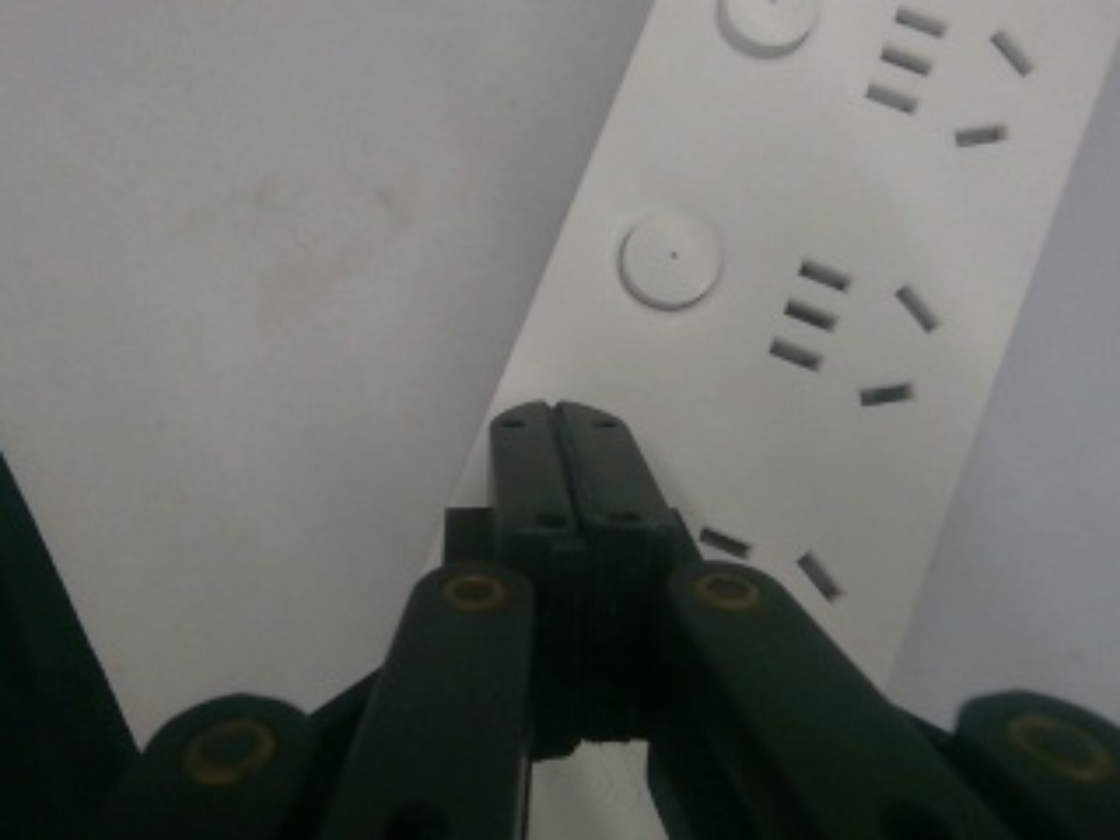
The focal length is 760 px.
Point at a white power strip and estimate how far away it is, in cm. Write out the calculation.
Location: (785, 281)
Endpoints: (581, 189), (1006, 342)
Apparent size = √((1006 − 581)² + (342 − 189)²) = 452 px
Actual size ≈ 6.6 cm
Depth = focal length × actual size ÷ apparent size = 760 × 6.6 ÷ 452 = 11.1 cm
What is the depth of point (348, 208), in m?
0.15
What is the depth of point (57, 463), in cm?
14.2
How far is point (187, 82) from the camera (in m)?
0.15
